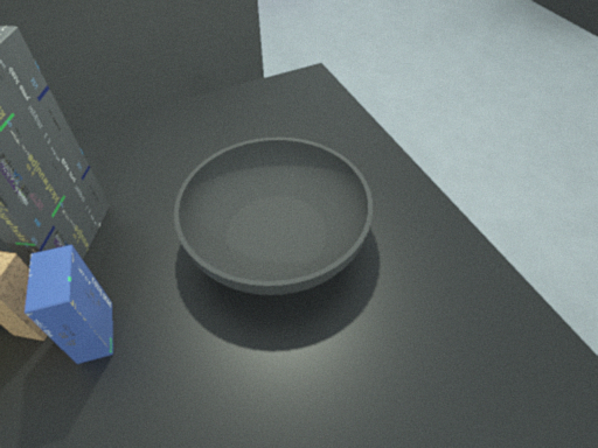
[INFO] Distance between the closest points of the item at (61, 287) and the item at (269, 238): 6.7 centimetres
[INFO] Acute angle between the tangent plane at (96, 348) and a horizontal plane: 90 deg
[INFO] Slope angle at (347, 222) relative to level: 40 deg
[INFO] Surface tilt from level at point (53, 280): 0 deg
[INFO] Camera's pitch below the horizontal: 51 deg
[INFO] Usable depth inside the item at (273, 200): 4.3 centimetres
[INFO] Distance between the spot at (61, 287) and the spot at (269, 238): 17.3 centimetres
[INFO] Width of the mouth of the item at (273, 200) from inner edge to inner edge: 15.7 centimetres
